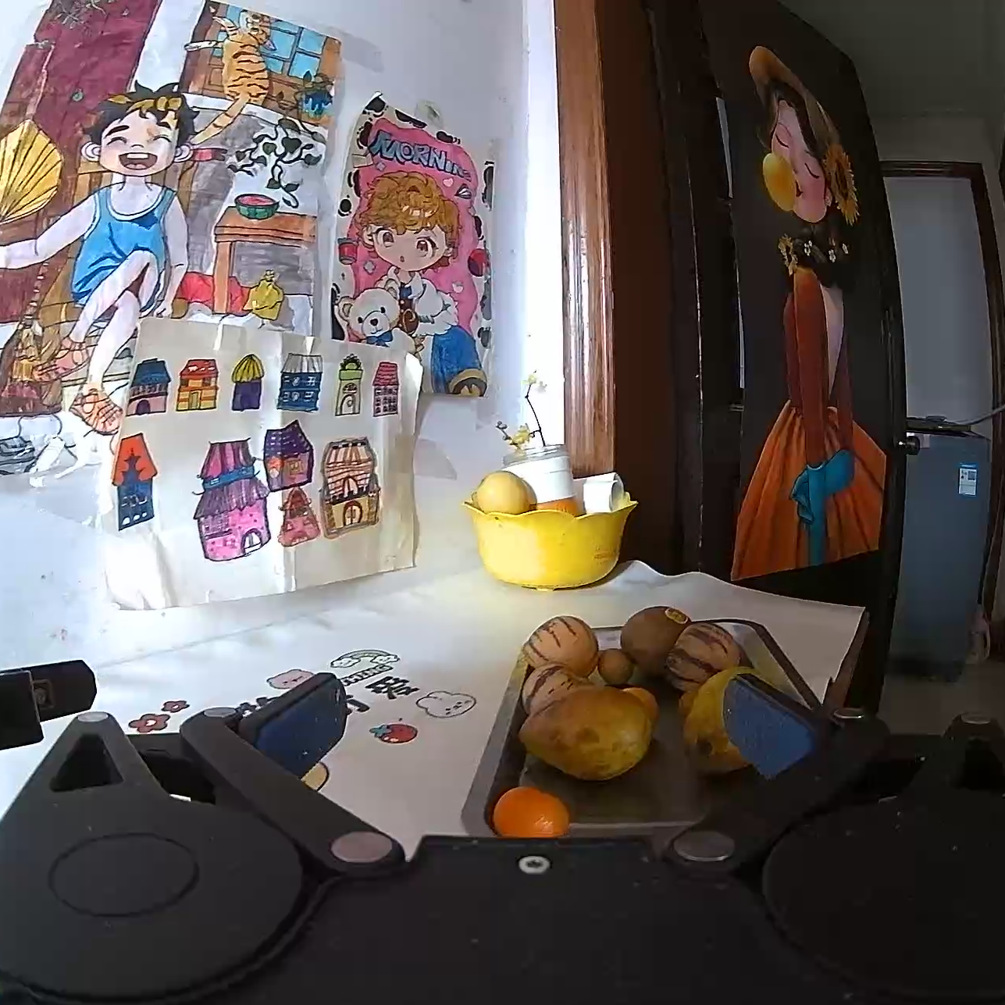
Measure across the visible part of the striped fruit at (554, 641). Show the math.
Actual size ≈ 5.0 cm
Endpoints: (530, 636), (597, 651)
Size in the image = √((597 - 530)² + (651 - 636)²) = 69 px
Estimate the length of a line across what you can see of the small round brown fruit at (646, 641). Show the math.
Actual size ≈ 4.7 cm
Endpoints: (635, 662), (666, 607)
Size in the image = √((666 - 635)² + (662 - 607)²) = 63 px
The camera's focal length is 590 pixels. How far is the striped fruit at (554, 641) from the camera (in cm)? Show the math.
Distance = focal length · actual size / size in the image = 590 · 5.0 / 69 = 42.8 cm
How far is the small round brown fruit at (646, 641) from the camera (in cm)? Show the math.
Distance = focal length · actual size / size in the image = 590 · 4.7 / 63 = 44.0 cm
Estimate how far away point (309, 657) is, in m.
0.47
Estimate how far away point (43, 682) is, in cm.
13.9
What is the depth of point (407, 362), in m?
0.64
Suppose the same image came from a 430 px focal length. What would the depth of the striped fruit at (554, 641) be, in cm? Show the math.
Distance = focal length · actual size / size in the image = 430 · 5.0 / 69 = 31.2 cm
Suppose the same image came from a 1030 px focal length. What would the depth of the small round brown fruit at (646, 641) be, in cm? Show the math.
Distance = focal length · actual size / size in the image = 1030 · 4.7 / 63 = 76.8 cm
